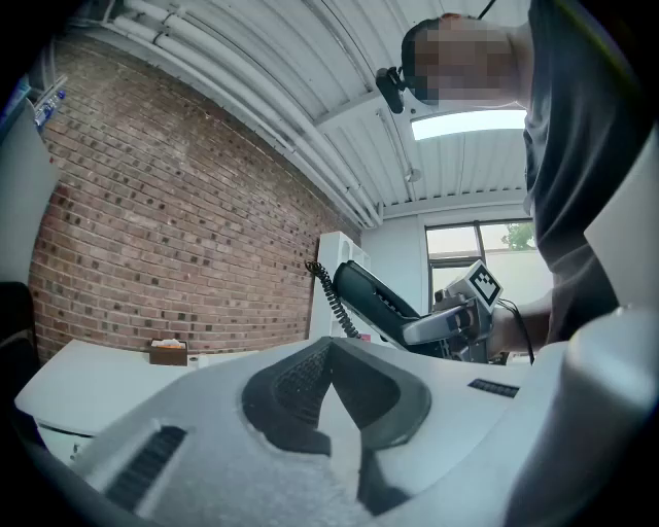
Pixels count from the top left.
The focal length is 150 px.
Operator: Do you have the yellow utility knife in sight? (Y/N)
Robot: N
Operator: Give the pixel coordinates of the handset.
Robot: (376, 299)
